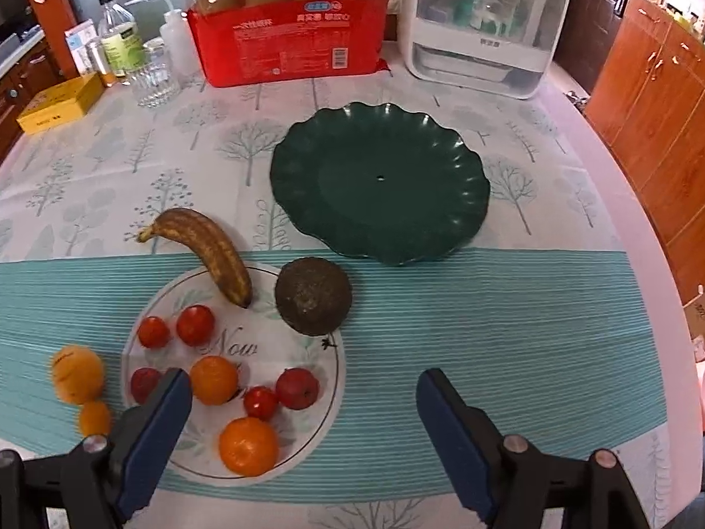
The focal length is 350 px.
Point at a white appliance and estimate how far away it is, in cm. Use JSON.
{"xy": [503, 9], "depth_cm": 34.4}
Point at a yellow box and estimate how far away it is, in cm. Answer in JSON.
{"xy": [63, 103], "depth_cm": 47.8}
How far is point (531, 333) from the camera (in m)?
0.284
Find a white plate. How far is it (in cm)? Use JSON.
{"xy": [253, 337], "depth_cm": 30.1}
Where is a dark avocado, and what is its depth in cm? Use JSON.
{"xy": [313, 295], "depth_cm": 25.9}
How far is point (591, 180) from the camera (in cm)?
37.7
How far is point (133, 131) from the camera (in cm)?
46.4
